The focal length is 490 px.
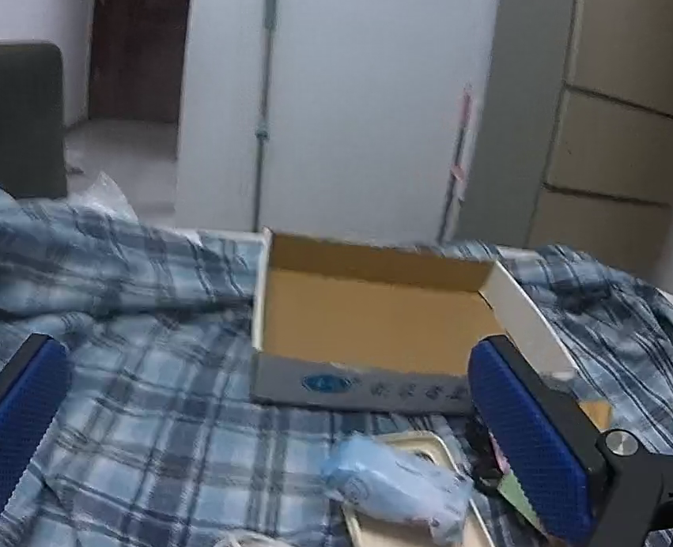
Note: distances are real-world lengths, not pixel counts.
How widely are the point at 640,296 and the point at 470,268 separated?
20.1 cm

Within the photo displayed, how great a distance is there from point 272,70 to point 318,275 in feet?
3.51

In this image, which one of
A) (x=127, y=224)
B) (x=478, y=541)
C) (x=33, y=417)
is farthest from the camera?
(x=127, y=224)

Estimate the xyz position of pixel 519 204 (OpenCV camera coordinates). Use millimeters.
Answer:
(503, -173, 1256)

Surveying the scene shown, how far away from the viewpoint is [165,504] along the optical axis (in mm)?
227

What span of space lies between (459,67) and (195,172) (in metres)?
0.91

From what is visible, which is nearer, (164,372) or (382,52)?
(164,372)

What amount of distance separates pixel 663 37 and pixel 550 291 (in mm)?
987

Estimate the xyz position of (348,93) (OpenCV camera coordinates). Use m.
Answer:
(0.044, -0.542, 1.407)

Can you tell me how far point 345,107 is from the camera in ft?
4.68

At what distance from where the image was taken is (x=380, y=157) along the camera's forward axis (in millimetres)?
1515

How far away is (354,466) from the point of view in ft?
0.75

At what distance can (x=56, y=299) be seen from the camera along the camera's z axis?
0.994ft

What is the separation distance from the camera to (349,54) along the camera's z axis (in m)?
1.35

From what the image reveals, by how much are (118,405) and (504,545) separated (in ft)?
0.81

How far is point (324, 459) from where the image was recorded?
0.28 metres

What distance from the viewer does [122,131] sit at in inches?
140.88

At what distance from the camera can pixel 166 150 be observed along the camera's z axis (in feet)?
10.86

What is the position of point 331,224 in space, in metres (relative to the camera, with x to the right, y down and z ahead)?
(-0.015, -0.162, 1.593)

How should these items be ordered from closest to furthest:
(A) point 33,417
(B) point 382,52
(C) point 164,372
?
(A) point 33,417, (C) point 164,372, (B) point 382,52

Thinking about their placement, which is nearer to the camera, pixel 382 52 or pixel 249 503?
pixel 249 503

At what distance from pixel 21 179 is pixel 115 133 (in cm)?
293.3

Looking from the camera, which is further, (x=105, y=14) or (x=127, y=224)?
(x=105, y=14)
